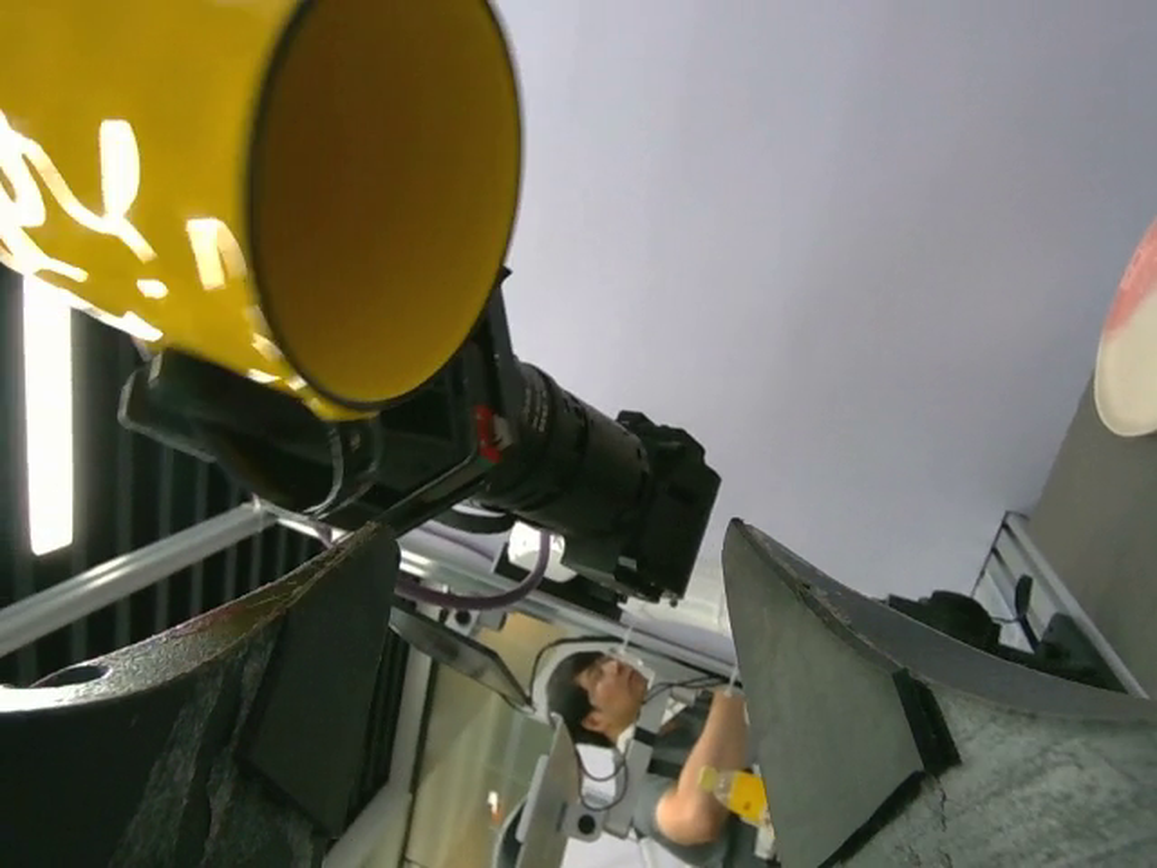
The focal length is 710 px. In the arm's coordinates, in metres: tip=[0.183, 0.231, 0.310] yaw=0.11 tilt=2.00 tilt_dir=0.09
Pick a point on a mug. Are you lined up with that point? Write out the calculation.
Mug: at (217, 163)
Spot straight below the gripper: (560, 536)
Error right in the image ≈ -0.004 m
Error up in the image ≈ -0.072 m, ignoring height (the point only appears above the landing spot because of the viewpoint)
Image right, in the arm's axes = (cos(yaw), sin(yaw)) = (cos(0.11), sin(0.11)) = (0.994, 0.110)
Image up, in the arm's axes = (-sin(yaw), cos(yaw)) = (-0.110, 0.994)
Move = error right * image right + error up * image up = -0.004 * (0.994, 0.110) + (-0.072) * (-0.110, 0.994) = (0.004, -0.072) m
New position = tip + move = (0.183, 0.231) + (0.004, -0.072) = (0.187, 0.159) m
Length of the move = sqrt(0.004^2 + (-0.072)^2) = 0.072 m
Lined up (within 0.02 m)? 0.072 >= 0.02, so no
